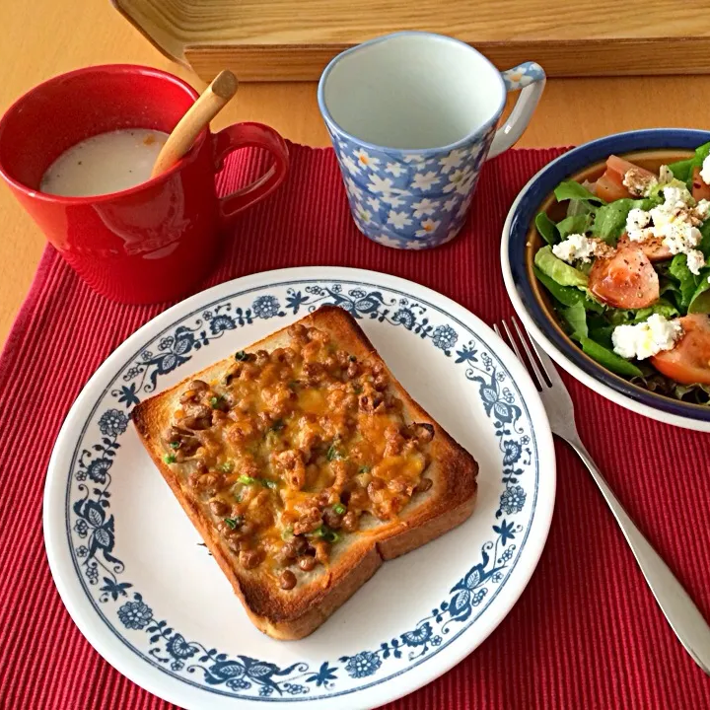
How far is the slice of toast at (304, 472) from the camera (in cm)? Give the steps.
Edges: (176, 383), (324, 623)
Physical size ~ 12.0 cm
Size in the image = sqrt((324 - 176)**2 + (623 - 383)**2) = 282 px
Focal length ~ 820 px
Distance = focal length * physical size / size in the image = 820 * 12.0 / 282 = 34.9 cm
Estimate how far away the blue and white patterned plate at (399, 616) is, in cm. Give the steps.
Edges: (42, 492), (554, 492)
Physical size ~ 21.6 cm
Size in the image = 554 - 42 = 512 px
Distance = focal length * physical size / size in the image = 820 * 21.6 / 512 = 34.6 cm
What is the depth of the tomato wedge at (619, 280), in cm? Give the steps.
Edges: (588, 279), (658, 279)
Physical size ~ 3.4 cm
Size in the image = 658 - 588 = 70 px
Distance = focal length * physical size / size in the image = 820 * 3.4 / 70 = 39.8 cm
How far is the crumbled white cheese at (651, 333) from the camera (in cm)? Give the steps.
Edges: (613, 349), (681, 325)
Physical size ~ 3.3 cm
Size in the image = sqrt((681 - 613)**2 + (349 - 325)**2) = 72 px
Distance = focal length * physical size / size in the image = 820 * 3.3 / 72 = 37.6 cm
